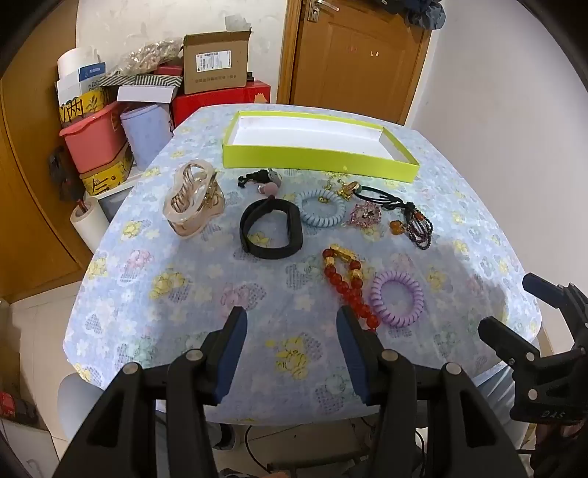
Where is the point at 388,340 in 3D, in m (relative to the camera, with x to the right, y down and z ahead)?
(0.074, 0.067, 0.152)

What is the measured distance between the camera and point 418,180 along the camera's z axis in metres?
0.311

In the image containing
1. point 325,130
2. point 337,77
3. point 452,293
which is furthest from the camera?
point 337,77

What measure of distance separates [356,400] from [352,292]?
0.266ft

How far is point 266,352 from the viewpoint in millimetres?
141

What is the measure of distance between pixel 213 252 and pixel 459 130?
1482 millimetres

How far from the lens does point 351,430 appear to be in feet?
1.671

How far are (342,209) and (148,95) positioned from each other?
29.77 inches

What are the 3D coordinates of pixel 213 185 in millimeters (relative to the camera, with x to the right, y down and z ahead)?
(-75, -66, 204)

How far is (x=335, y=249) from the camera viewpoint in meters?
0.193

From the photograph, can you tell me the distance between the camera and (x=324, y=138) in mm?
352

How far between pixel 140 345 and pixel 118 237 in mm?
122

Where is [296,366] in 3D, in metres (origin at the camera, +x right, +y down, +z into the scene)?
(0.004, 0.075, 0.136)

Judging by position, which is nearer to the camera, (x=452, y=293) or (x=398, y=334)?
(x=398, y=334)

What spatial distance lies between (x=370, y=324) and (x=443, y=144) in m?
1.494

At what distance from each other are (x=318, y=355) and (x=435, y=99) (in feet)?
5.357

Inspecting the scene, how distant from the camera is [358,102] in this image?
3.378 ft

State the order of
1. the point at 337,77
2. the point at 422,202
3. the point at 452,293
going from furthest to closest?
the point at 337,77 > the point at 422,202 > the point at 452,293

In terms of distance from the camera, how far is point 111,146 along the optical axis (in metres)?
0.560

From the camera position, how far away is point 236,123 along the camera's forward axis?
320mm

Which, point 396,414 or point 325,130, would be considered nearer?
point 396,414

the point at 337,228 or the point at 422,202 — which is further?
the point at 422,202

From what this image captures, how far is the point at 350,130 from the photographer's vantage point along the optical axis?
37.3 centimetres
